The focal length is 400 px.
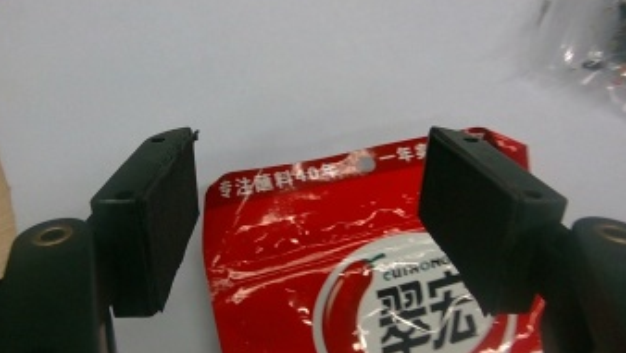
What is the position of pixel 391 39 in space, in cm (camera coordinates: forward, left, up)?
(23.6, -4.5, 7.9)

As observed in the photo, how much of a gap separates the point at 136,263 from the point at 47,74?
170 mm

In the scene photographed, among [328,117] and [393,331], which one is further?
[328,117]

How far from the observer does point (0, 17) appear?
20.2cm

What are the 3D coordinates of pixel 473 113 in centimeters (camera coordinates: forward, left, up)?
(22.0, -8.5, 3.4)

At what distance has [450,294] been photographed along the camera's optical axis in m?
0.17

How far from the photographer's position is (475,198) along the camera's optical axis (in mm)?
87

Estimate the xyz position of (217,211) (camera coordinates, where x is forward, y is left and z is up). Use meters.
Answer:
(0.158, 0.038, -0.014)

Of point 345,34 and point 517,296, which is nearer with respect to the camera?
point 517,296

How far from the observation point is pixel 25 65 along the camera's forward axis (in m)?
0.19

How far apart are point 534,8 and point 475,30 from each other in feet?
0.16

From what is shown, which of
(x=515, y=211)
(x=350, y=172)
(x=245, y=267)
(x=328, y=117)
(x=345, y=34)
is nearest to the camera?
(x=515, y=211)

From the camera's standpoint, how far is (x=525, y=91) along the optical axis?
0.23m

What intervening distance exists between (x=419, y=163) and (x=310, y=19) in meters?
0.11

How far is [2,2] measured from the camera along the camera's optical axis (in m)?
0.21

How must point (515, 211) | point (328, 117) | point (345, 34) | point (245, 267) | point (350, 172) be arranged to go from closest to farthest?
point (515, 211) → point (245, 267) → point (350, 172) → point (328, 117) → point (345, 34)

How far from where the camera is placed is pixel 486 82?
0.23 metres

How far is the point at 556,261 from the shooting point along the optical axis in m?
0.07

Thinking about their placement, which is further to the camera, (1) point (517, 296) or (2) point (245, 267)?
(2) point (245, 267)

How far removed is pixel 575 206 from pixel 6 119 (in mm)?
277

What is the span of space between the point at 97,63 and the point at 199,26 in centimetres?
5.8

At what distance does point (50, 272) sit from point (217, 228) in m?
0.10

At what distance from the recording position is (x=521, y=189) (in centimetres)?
7.9
